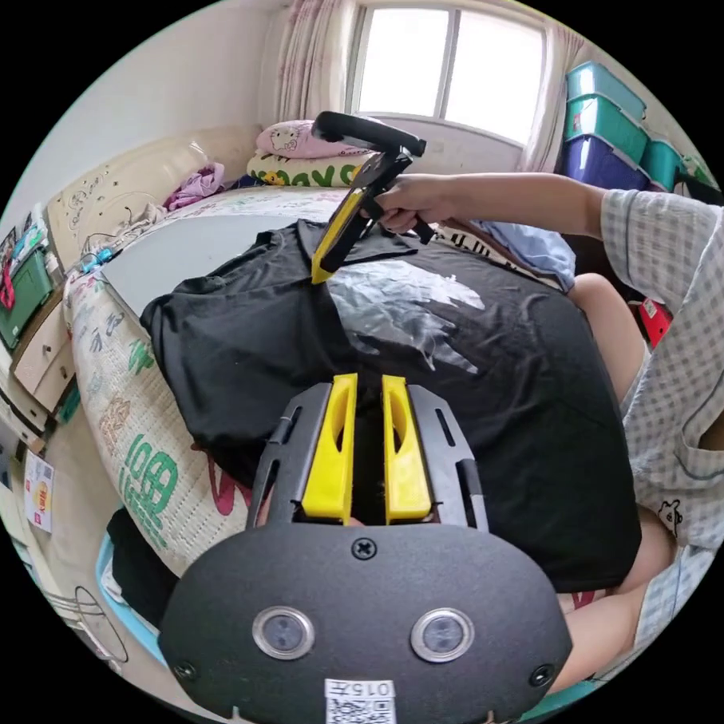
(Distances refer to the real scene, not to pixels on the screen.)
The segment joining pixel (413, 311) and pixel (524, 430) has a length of 19.4 cm.
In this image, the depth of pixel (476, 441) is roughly 17.5 cm.
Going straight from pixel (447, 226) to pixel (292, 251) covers 43.9 cm.
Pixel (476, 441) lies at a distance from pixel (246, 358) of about 24.3 cm.
